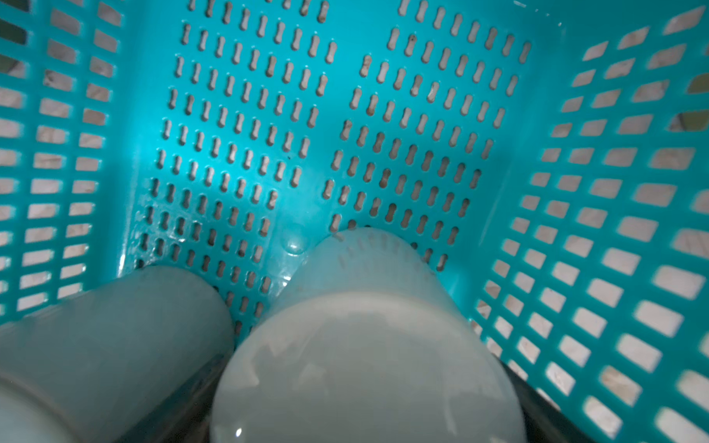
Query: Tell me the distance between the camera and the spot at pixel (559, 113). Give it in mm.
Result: 118
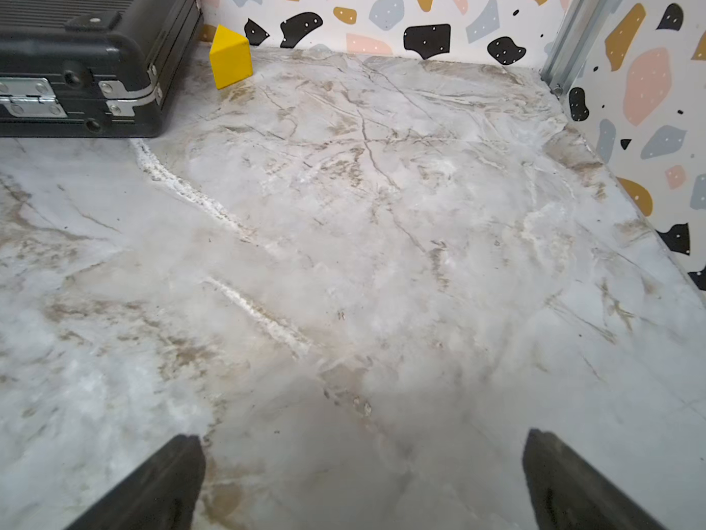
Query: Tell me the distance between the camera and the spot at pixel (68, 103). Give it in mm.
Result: 226
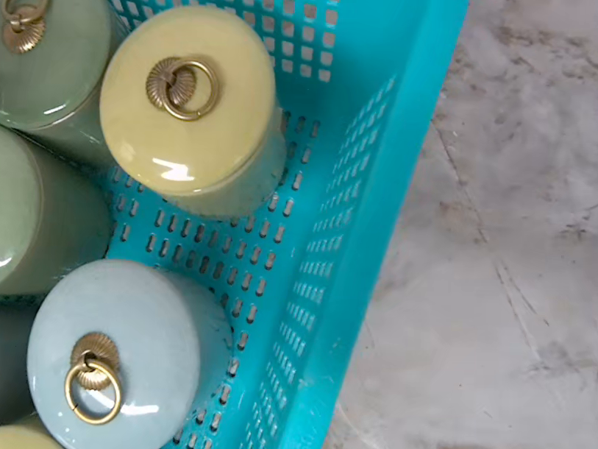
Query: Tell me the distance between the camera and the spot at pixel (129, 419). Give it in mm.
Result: 190
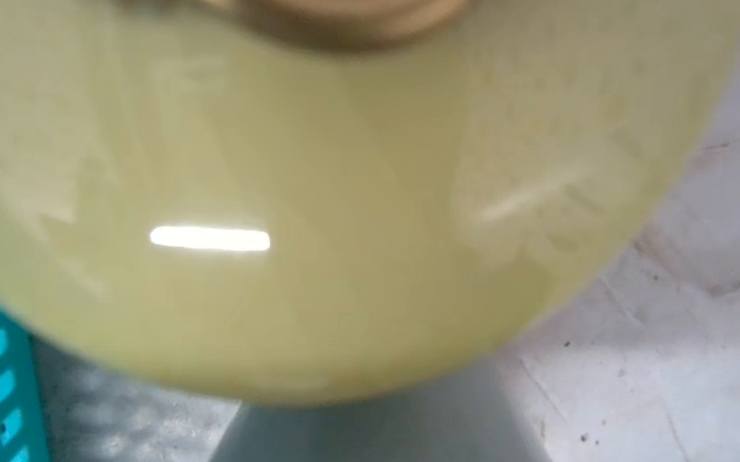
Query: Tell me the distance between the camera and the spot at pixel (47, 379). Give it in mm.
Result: 134
